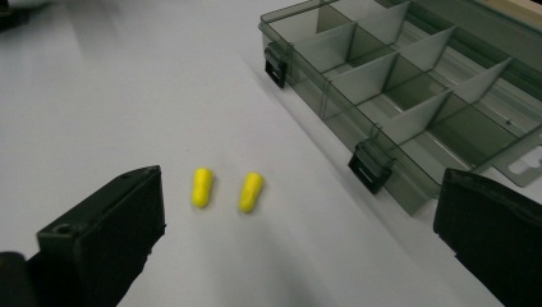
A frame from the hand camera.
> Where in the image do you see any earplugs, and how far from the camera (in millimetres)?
<251, 193>, 176 mm
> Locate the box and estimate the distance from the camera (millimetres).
<395, 96>, 225 mm
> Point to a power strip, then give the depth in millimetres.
I can't spot any power strip.
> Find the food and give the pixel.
I'd need a view that shows the food, and this one doesn't.
